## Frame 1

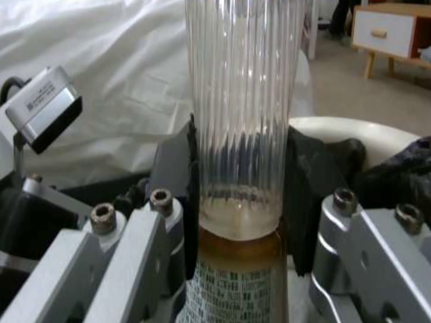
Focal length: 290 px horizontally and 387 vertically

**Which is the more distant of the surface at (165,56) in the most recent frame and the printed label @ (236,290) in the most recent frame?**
surface at (165,56) in the most recent frame

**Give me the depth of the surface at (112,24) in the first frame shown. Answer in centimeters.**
42.9

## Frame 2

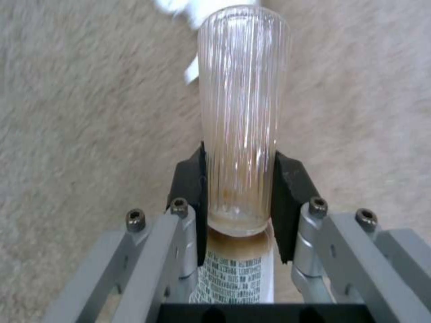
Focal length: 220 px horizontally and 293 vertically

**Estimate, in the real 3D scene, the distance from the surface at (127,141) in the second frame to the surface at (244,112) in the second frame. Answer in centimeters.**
7.6

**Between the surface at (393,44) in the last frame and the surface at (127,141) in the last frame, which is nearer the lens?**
surface at (127,141) in the last frame

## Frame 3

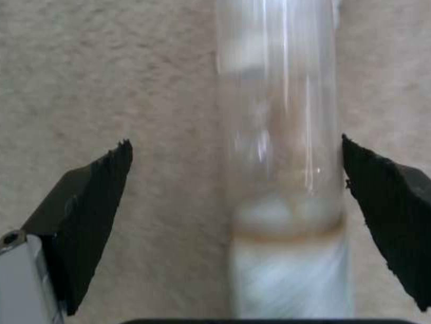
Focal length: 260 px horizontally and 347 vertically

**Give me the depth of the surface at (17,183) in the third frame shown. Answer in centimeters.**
11.4

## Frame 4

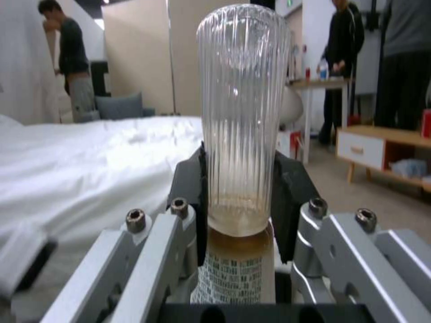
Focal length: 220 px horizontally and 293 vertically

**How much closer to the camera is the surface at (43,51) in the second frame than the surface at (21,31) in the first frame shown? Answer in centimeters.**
25.6

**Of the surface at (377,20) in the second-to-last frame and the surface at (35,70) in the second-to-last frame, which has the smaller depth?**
surface at (35,70) in the second-to-last frame

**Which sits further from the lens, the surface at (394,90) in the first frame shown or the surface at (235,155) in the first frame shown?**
surface at (394,90) in the first frame shown

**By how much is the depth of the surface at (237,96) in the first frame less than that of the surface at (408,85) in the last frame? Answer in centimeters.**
199.1

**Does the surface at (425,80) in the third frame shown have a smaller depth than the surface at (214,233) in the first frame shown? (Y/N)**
N

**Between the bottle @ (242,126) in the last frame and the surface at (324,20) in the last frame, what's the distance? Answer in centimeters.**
443.0

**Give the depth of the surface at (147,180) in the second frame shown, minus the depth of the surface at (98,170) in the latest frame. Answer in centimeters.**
-34.2

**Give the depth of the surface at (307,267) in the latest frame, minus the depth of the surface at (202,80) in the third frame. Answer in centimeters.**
-4.6

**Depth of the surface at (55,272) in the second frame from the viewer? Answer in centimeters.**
12.2

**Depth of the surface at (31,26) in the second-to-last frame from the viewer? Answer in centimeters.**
11.7

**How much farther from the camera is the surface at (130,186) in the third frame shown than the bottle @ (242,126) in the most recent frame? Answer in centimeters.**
2.0

